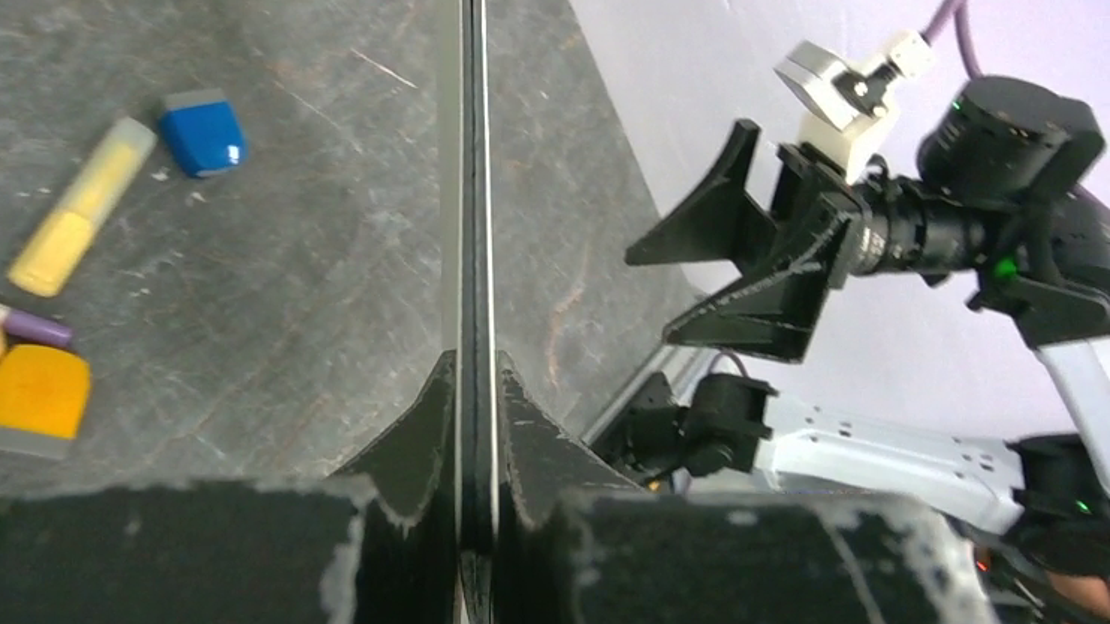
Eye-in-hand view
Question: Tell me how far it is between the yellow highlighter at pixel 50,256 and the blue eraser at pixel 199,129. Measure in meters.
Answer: 0.119 m

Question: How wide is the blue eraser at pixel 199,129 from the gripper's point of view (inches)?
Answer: 1.8 in

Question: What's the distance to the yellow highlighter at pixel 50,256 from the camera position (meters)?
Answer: 0.336 m

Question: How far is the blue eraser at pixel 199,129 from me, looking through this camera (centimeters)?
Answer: 40.6 cm

